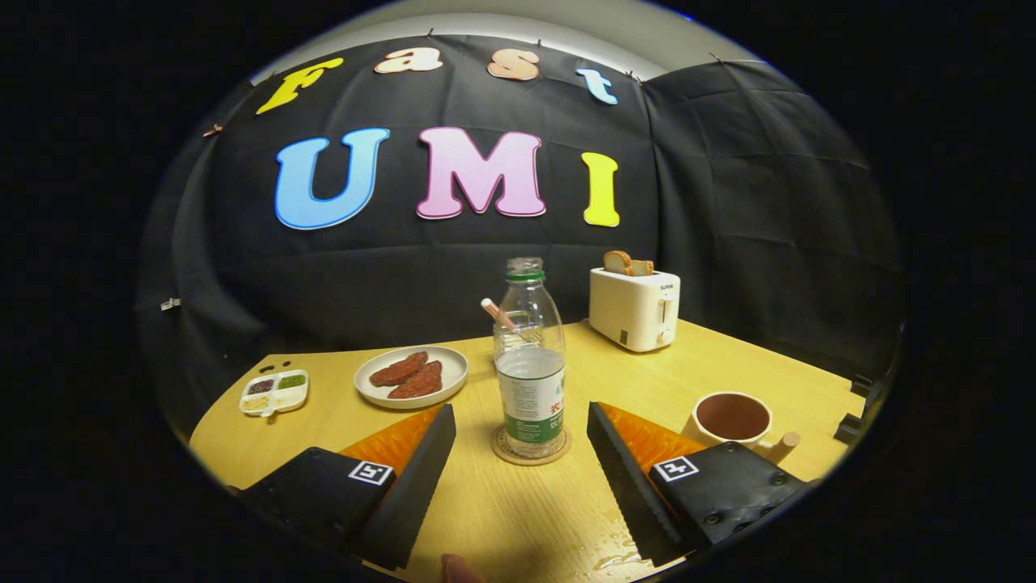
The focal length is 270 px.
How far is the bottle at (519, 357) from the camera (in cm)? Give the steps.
True size ≈ 5.4 cm
Edges: (494, 358), (563, 357)
Size in pixels = √((563 − 494)² + (358 − 357)²) = 69 px
Depth = focal length × true size / size in pixels = 270 × 5.4 / 69 = 21.1 cm
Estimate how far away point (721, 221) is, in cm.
75.6
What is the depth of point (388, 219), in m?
0.506
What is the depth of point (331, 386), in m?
0.338
